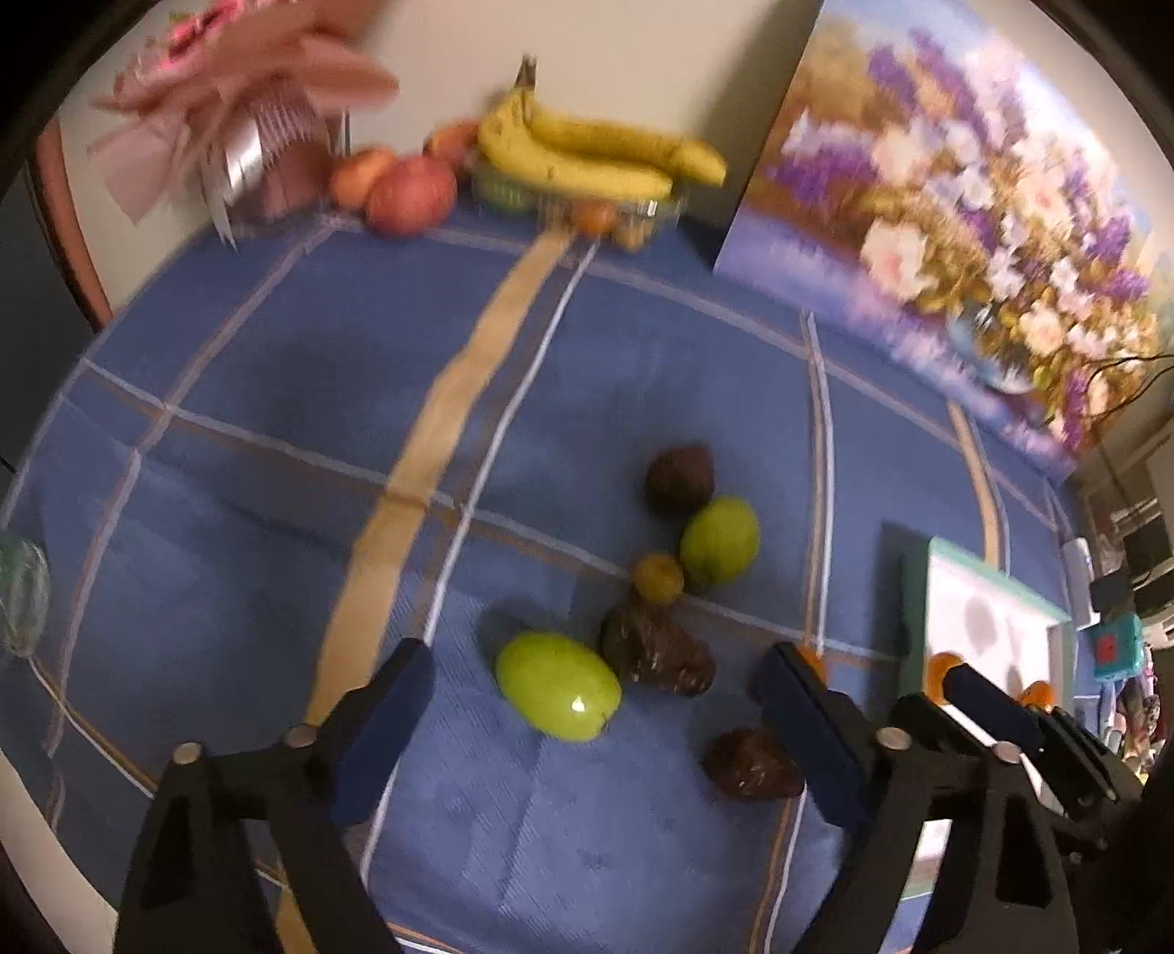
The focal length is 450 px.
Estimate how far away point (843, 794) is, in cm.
6.2
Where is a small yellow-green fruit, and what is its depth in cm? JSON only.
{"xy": [658, 577], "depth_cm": 19.6}
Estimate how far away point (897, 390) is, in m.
0.331
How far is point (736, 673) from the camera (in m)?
0.202
